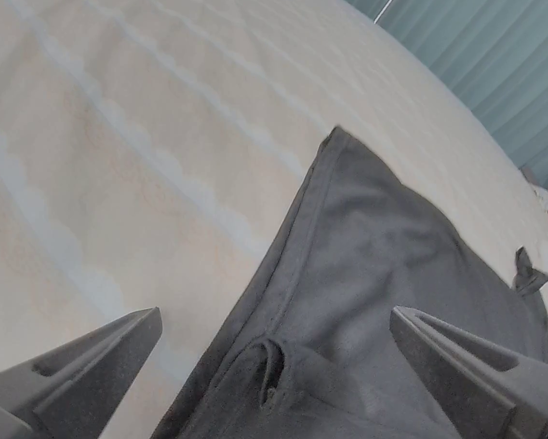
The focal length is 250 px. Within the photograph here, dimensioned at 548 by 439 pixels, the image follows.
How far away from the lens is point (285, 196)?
7.00 inches

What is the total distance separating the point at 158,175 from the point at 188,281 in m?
0.07

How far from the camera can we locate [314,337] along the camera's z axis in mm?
133

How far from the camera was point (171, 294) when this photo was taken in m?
0.12

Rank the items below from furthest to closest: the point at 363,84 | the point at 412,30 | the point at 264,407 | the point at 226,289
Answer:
the point at 412,30 > the point at 363,84 > the point at 226,289 > the point at 264,407

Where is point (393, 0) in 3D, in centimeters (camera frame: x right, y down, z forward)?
(69.0, -121.8, 101.5)

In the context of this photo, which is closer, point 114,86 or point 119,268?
point 119,268

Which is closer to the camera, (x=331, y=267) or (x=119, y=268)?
(x=119, y=268)

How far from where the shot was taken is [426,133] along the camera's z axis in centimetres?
38.7

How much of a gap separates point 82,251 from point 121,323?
0.05m

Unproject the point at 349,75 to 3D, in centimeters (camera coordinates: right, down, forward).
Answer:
(12.1, -22.6, 34.8)

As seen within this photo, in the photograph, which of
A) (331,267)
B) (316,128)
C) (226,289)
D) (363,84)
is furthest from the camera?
(363,84)

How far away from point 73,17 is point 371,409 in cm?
39.8

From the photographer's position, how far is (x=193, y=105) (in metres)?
0.18

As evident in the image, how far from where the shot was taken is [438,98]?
632 millimetres

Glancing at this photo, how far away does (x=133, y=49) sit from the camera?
173 mm

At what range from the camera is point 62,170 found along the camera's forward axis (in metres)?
0.11

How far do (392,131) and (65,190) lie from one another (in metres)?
0.36

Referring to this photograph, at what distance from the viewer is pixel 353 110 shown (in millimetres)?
290

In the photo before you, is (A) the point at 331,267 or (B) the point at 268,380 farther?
(A) the point at 331,267

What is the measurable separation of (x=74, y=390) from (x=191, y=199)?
0.373 ft

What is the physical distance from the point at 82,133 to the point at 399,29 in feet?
5.47

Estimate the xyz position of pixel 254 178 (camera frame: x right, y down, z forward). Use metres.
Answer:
(-0.014, -0.029, 0.173)
